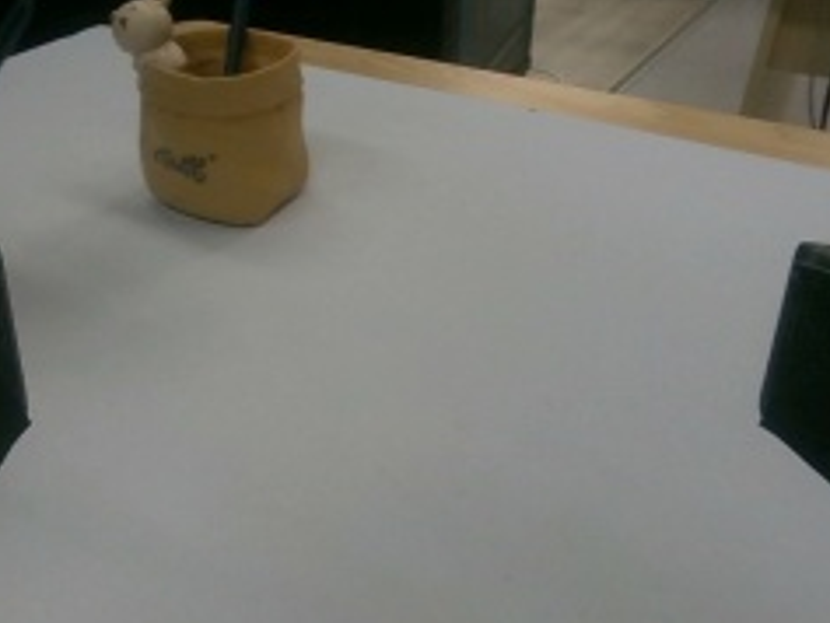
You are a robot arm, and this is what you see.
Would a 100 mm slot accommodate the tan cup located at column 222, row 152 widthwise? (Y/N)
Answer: Y.
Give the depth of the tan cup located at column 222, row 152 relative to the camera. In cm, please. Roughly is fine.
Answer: About 35 cm.
